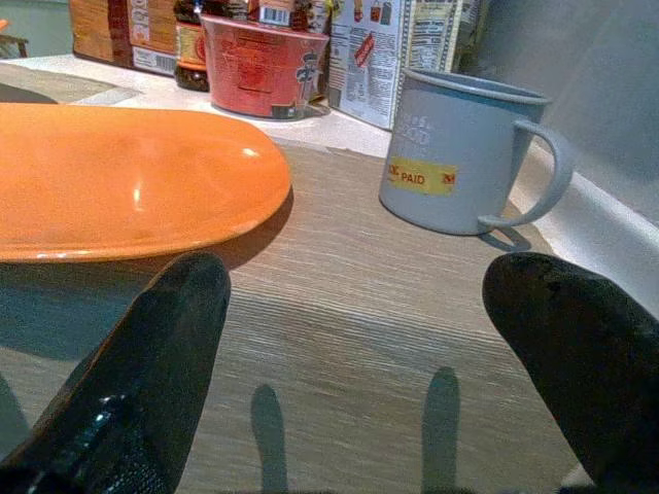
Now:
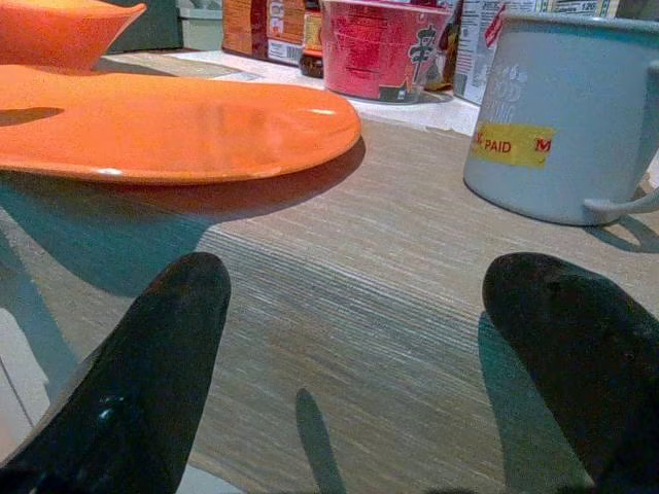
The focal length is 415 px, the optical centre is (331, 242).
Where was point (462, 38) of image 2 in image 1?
[333, 56]
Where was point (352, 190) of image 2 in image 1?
[303, 226]
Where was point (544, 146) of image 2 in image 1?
[450, 180]
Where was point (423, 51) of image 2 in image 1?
[307, 73]
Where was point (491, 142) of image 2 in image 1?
[407, 175]
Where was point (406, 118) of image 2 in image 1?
[305, 138]
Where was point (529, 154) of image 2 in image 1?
[439, 186]
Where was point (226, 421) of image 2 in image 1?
[203, 455]
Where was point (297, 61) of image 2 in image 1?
[170, 71]
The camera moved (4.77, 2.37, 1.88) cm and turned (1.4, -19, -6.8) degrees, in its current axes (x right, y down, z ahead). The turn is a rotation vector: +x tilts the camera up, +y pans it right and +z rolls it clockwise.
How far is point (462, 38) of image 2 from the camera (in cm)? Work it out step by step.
In image 1: (333, 56)
Lens distortion: small
With the camera's turn undone = (333, 56) rotated by (-1.4, 19, 6.8) degrees = (499, 66)
Parallax in x = 499 - 462 = 37 px
Pixels from centre = 499 - 331 = 168 px
Depth = (focal length * move right - pixels from centre * move ahead) / parallax = (415 * 4.77 - 168 * 1.88) / 37 = (1979.55 - 315.84) / 37 = 1663.71 / 37 = 45.0 cm
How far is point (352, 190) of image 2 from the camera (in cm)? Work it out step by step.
In image 1: (303, 226)
Lens distortion: small
With the camera's turn undone = (303, 226) rotated by (-1.4, 19, 6.8) degrees = (445, 241)
Parallax in x = 445 - 352 = 93 px
Pixels from centre = 445 - 331 = 114 px
Depth = (focal length * move right - pixels from centre * move ahead) / parallax = (415 * 4.77 - 114 * 1.88) / 93 = (1979.55 - 214.32) / 93 = 1765.23 / 93 = 19.0 cm
